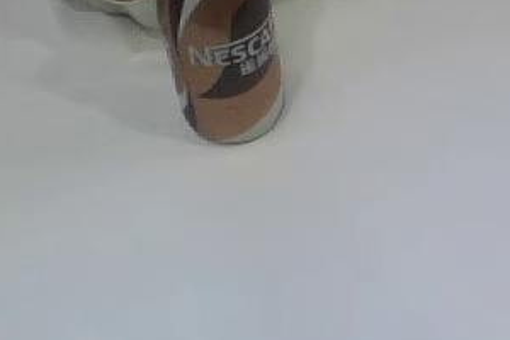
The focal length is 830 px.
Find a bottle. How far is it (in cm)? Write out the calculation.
Pixel: (216, 21)
Endpoints: (162, 29), (271, 10)
Size in the image = √((271 - 162)² + (29 - 10)²) = 111 px
Actual size ≈ 5.4 cm
Distance = focal length · actual size / size in the image = 830 · 5.4 / 111 = 40.4 cm
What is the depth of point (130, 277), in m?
0.412
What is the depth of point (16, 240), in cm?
42.9
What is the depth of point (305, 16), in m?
0.528
